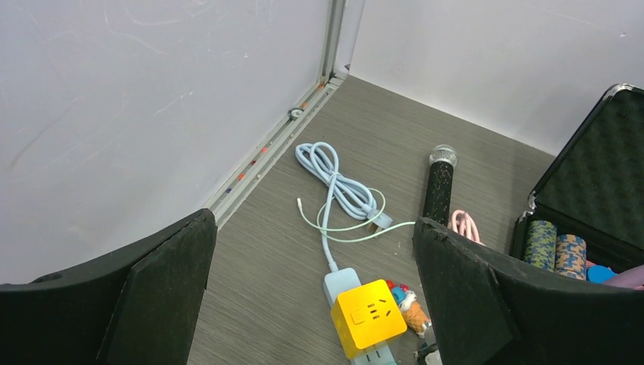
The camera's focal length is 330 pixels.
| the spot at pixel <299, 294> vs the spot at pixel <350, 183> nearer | the spot at pixel <299, 294> |
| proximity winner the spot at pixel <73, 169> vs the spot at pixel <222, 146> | the spot at pixel <73, 169> |
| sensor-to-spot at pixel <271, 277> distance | 44.3 centimetres |
